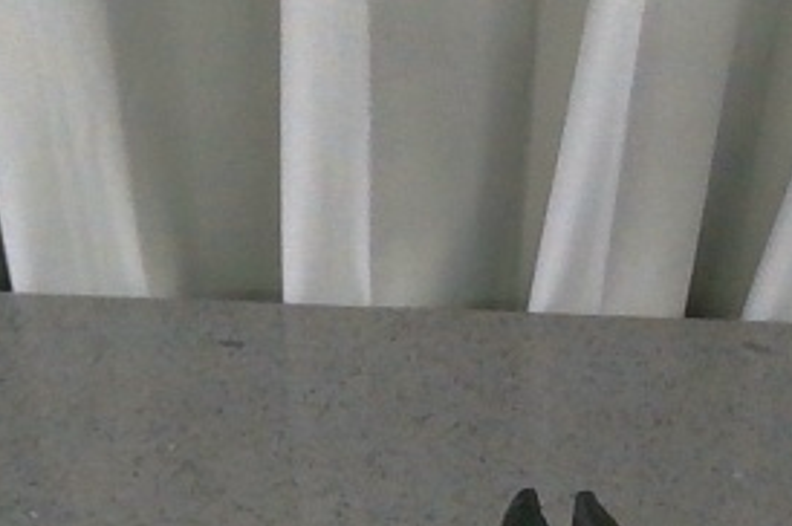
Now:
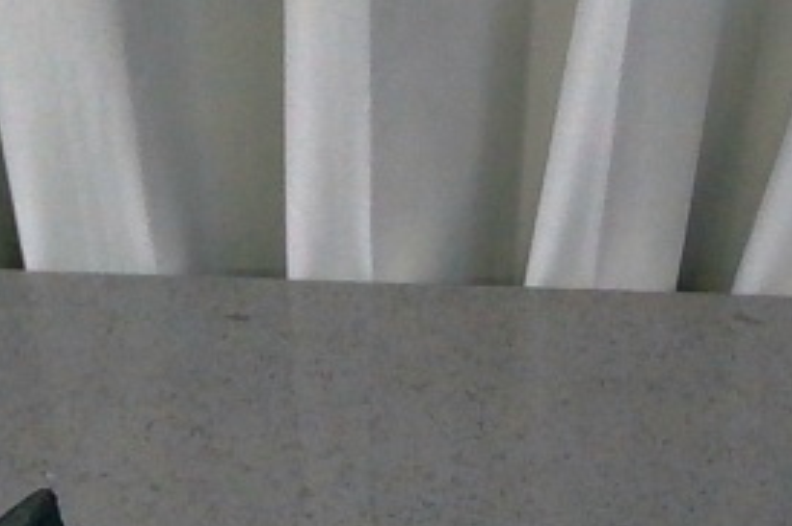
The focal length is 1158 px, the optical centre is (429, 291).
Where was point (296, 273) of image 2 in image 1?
[292, 297]
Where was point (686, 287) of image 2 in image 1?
[695, 313]
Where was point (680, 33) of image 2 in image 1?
[692, 53]
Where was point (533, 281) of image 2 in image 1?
[536, 307]
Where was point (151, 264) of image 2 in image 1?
[142, 287]
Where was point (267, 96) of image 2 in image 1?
[262, 115]
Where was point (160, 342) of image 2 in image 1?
[150, 370]
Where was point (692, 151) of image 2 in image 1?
[702, 175]
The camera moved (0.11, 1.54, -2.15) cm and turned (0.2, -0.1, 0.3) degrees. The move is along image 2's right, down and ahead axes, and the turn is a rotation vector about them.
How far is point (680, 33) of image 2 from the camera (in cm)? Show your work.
In image 1: (692, 53)
Lens distortion: small
Without the rotation = (692, 53) rotated by (-0.2, 0.1, -0.3) degrees = (693, 56)
Disparity in y = 56 - 33 = 23 px
Pixels from centre = 56 - 291 = -235 px
Depth = (focal length * move down - pixels from centre * move ahead) / disparity = (1158 * 1.54 - (-235) * (-2.15)) / 23 = (1783.32 - 505.25) / 23 = 1278.07 / 23 = 55.6 cm
